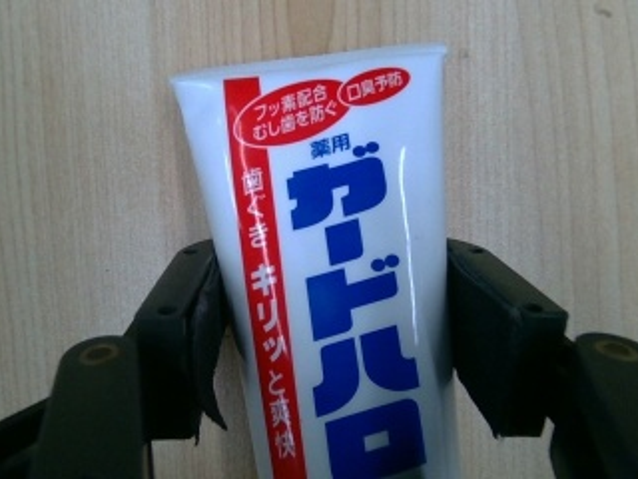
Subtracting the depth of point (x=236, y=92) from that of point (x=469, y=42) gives 0.04m.
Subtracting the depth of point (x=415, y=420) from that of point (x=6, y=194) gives 0.02m.
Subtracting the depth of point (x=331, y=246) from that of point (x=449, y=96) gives 0.03m.
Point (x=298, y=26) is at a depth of 0.11m.
